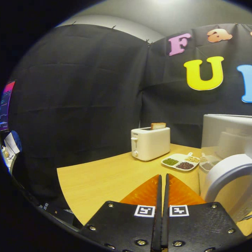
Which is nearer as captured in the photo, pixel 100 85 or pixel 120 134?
pixel 100 85

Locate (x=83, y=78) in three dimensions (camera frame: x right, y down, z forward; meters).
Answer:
(-0.357, -0.398, 0.766)

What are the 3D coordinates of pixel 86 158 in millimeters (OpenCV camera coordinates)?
(-326, 270, 825)

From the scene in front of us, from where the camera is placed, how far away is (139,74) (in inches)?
39.34

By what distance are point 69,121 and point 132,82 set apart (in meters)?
0.646

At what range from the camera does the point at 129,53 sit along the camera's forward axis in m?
0.917

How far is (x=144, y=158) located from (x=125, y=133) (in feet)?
1.618

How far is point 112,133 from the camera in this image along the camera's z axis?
3.034 ft

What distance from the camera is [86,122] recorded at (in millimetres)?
820

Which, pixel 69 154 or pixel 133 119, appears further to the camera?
pixel 133 119

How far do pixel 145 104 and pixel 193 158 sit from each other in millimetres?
716

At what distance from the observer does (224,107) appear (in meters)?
0.483

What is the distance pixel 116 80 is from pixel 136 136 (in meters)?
0.629

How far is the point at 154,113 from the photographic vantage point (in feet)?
3.114

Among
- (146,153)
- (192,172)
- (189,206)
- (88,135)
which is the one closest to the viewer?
(189,206)

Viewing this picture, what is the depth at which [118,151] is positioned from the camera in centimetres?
96.0

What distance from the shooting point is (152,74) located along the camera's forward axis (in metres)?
0.946
